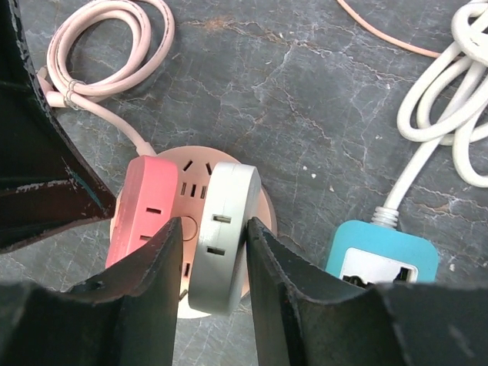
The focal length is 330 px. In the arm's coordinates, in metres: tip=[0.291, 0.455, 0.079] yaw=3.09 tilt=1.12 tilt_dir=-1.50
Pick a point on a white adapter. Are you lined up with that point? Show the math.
White adapter: at (218, 273)
Going straight down, the gripper lands at: (214, 223)
Gap right in the picture ≈ 0.006 m
Gap up in the picture ≈ -0.022 m
Picture right, in the arm's axes = (cos(yaw), sin(yaw)) = (cos(3.09), sin(3.09)) = (-0.999, 0.052)
Picture up, in the arm's axes = (-sin(yaw), cos(yaw)) = (-0.052, -0.999)
Move = gap right · picture right + gap up · picture up = 0.006 · (-0.999, 0.052) + (-0.022) · (-0.052, -0.999) = (-0.005, 0.022) m
Target = tip + move = (0.291, 0.455) + (-0.005, 0.022) = (0.286, 0.477) m
Distance to move = √((-0.005)² + 0.022²) = 0.023 m
Lined up (within 0.02 m)? 0.023 ≥ 0.02, so no
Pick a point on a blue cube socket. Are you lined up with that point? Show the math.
Blue cube socket: at (379, 254)
Going straight down, the gripper lands at: (214, 223)
Gap right in the picture ≈ 0.075 m
Gap up in the picture ≈ -0.014 m
Picture right, in the arm's axes = (cos(yaw), sin(yaw)) = (cos(3.09), sin(3.09)) = (-0.999, 0.052)
Picture up, in the arm's axes = (-sin(yaw), cos(yaw)) = (-0.052, -0.999)
Move = gap right · picture right + gap up · picture up = 0.075 · (-0.999, 0.052) + (-0.014) · (-0.052, -0.999) = (-0.074, 0.018) m
Target = tip + move = (0.291, 0.455) + (-0.074, 0.018) = (0.217, 0.473) m
Distance to move = √((-0.074)² + 0.018²) = 0.076 m
Lined up (within 0.02 m)? 0.076 ≥ 0.02, so no
